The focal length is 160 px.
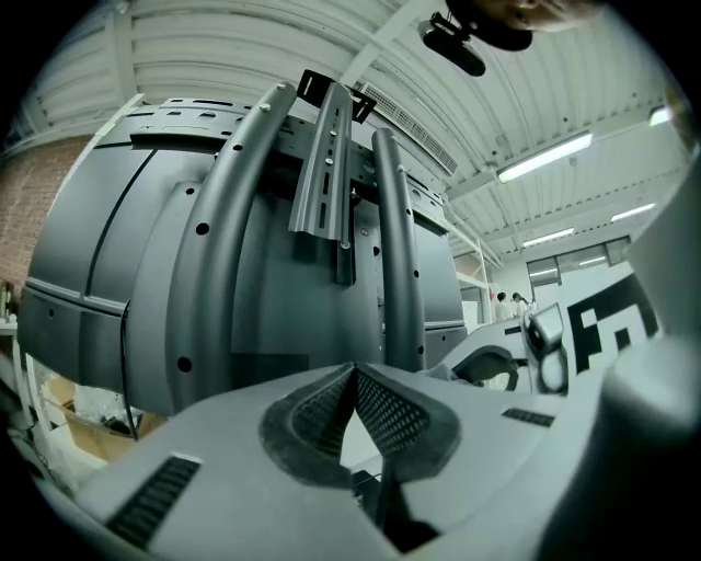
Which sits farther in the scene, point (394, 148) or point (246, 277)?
point (394, 148)

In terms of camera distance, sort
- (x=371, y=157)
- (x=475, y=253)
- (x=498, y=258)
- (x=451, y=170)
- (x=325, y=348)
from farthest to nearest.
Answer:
(x=498, y=258)
(x=475, y=253)
(x=451, y=170)
(x=371, y=157)
(x=325, y=348)

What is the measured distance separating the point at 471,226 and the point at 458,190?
87.1 cm

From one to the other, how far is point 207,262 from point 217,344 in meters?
0.056

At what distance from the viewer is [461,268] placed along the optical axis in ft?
6.047

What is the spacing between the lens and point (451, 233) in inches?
50.83

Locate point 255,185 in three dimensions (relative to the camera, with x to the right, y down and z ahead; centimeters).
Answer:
(-9.2, -9.3, 13.4)

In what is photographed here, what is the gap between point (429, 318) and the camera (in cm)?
38.0

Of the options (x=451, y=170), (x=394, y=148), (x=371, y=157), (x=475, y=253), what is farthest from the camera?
(x=475, y=253)

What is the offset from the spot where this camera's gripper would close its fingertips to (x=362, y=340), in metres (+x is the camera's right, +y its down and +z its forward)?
(0.009, 0.033, 0.124)

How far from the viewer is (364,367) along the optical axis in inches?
4.15

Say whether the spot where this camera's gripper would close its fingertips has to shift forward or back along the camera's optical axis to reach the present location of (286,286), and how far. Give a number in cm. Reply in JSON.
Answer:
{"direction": "forward", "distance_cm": 9.3}

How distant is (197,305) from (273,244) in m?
0.141

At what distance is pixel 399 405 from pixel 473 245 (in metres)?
1.950

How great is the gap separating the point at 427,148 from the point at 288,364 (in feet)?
6.045

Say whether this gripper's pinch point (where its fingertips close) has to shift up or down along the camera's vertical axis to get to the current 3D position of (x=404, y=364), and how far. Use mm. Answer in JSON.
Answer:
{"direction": "down", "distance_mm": 40}

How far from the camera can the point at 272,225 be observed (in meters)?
0.214

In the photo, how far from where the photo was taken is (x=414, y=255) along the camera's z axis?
7.84 inches

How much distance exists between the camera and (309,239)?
23.7cm

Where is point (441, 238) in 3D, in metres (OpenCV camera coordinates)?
(0.323, -0.153, 0.532)

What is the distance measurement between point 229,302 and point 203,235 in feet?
0.171

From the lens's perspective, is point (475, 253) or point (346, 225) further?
point (475, 253)

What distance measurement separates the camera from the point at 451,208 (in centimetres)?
199.5

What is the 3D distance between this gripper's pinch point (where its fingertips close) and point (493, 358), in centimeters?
12.3

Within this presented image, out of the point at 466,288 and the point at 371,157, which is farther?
the point at 466,288

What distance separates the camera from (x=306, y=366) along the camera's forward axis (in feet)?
0.609

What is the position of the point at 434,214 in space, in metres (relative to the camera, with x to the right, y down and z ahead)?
(0.201, -0.162, 0.358)
